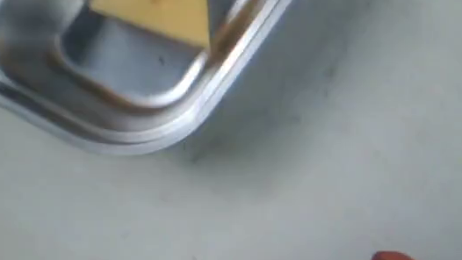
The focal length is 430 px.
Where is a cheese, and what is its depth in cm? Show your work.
Position in the image: (168, 8)
Edges: (106, 14), (207, 14)
Size in the image = 207 - 106 = 101 px
Physical size ≈ 4.0 cm
Depth = focal length * physical size / size in the image = 430 * 4.0 / 101 = 17.0 cm
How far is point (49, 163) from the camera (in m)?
0.221
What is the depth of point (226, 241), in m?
0.236
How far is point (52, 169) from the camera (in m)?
0.222
